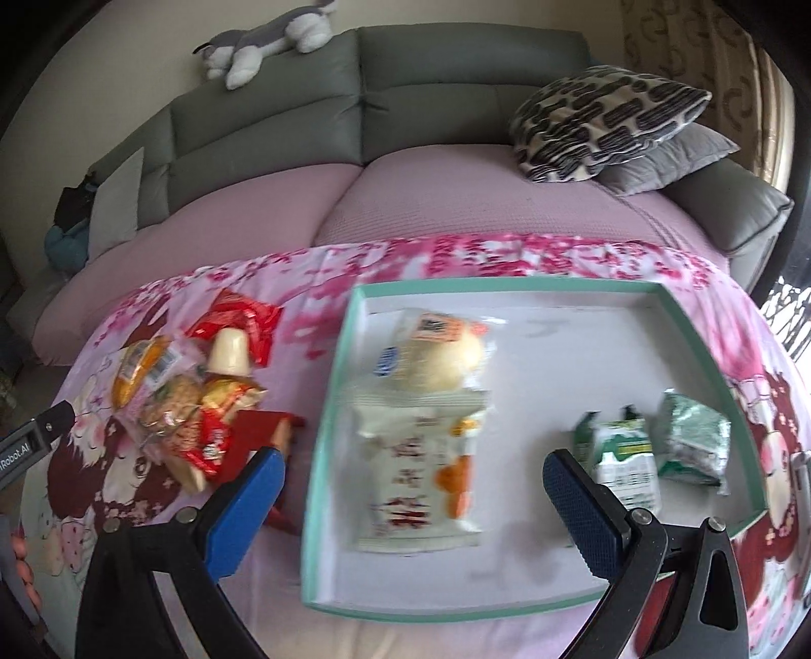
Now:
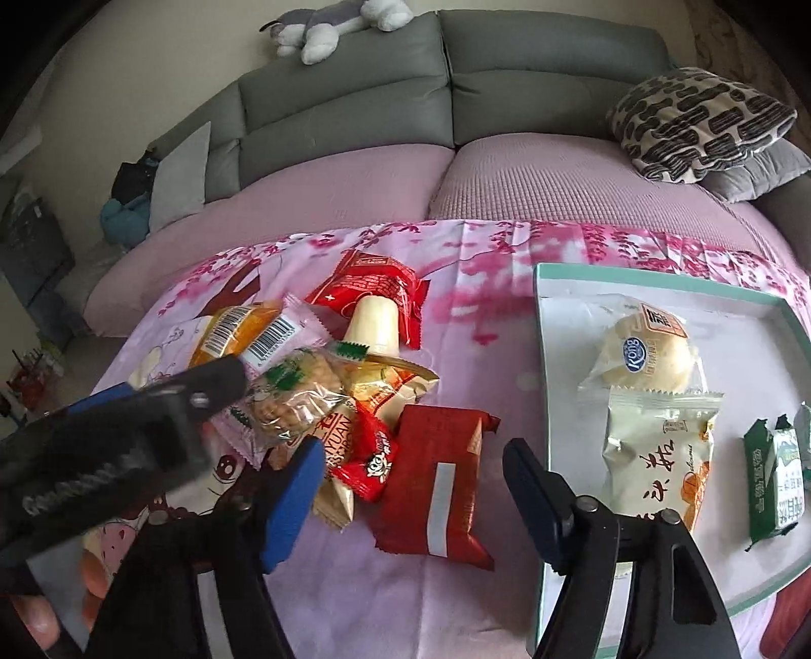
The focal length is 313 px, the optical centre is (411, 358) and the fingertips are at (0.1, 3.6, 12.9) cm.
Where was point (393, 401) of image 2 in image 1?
[235, 408]
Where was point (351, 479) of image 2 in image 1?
[197, 462]
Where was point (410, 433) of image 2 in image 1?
[238, 430]
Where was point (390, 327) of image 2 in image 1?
[239, 352]
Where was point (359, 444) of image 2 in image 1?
[202, 438]
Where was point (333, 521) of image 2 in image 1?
[190, 491]
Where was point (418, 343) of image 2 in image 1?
[267, 361]
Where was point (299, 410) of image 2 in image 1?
[167, 416]
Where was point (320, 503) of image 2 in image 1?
[185, 480]
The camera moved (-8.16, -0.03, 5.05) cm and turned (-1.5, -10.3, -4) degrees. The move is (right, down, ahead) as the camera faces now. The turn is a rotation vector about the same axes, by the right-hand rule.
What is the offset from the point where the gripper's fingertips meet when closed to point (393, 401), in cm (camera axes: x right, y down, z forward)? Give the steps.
In image 1: (235, 408)
Lens distortion: too large to triangulate
Depth ≈ 16.5 cm
Right of the camera = (x - centre x) * depth / focal length = (393 - 411) * 16.5 / 313 = -0.9 cm
Down from the camera = (y - centre y) * depth / focal length = (401 - 358) * 16.5 / 313 = 2.3 cm
Offset = (right, down, depth) - fingertips = (-0.9, 2.3, 16.5) - (0.1, 3.6, 12.9) = (-1.0, -1.3, 3.6) cm
Is that point where the fingertips would close? no
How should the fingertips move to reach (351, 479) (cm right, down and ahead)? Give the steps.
In image 1: (197, 462)
Lens distortion: too large to triangulate
Depth ≈ 12.4 cm
Right of the camera ≈ -2.6 cm
Down from the camera ≈ 5.2 cm
Offset = (right, down, depth) - fingertips = (-2.6, 5.2, 12.4) - (0.1, 3.6, 12.9) = (-2.7, 1.6, -0.5) cm
Is that point where the fingertips would close? maybe
